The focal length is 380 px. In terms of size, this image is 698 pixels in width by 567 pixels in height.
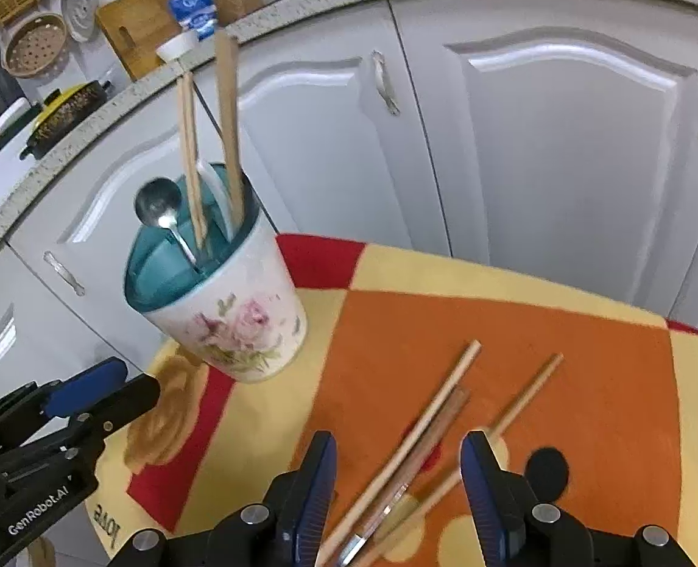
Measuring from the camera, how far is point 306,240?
0.41 metres

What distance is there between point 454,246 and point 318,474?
2.146ft

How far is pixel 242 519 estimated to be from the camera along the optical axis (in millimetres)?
71

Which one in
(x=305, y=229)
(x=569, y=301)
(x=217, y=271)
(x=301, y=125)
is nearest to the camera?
(x=217, y=271)

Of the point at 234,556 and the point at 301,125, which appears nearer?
the point at 234,556

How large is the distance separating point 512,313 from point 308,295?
0.596 ft

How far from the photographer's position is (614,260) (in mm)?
511

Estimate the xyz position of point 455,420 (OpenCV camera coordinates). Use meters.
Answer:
(0.066, 0.085, 0.215)

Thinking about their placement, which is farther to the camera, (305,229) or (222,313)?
(305,229)

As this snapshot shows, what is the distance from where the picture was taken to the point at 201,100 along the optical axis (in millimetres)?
685

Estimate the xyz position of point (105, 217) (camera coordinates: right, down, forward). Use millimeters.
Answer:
(-439, -138, 569)

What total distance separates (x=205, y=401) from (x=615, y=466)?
1.042ft

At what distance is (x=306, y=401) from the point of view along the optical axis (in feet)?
0.87

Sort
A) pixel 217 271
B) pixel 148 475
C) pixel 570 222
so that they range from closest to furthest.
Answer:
pixel 217 271 → pixel 148 475 → pixel 570 222

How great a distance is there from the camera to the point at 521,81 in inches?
15.75

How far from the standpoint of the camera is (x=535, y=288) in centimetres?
26.3

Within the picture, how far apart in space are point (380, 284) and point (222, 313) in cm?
14.1

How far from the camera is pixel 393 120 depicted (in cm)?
55.0

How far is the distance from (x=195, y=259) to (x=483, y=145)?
16.73 inches

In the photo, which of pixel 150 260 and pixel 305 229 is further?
pixel 305 229

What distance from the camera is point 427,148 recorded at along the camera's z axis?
0.56 metres

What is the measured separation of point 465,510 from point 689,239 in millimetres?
539

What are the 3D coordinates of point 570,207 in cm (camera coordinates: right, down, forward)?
(33.2, -12.9, 49.7)
